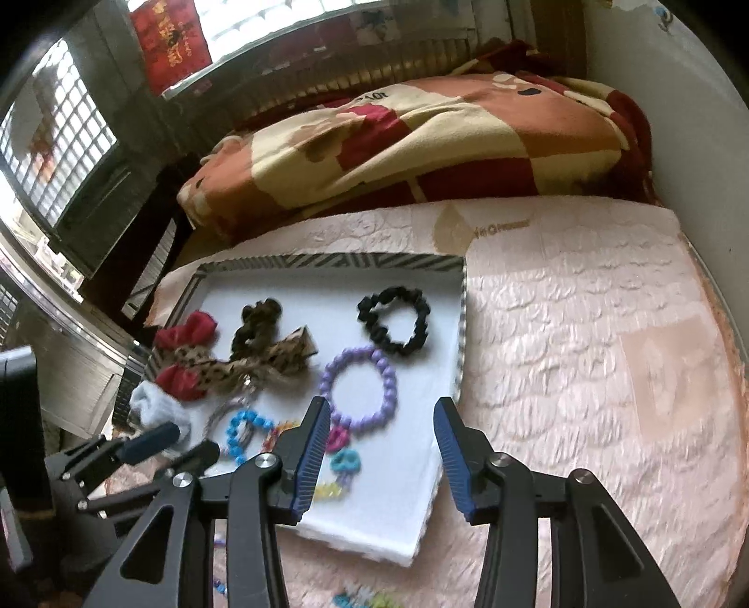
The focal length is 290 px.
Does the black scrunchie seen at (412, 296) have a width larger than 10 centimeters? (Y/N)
N

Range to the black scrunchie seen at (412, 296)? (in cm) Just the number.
23.5

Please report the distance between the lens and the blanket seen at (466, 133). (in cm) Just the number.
22.1

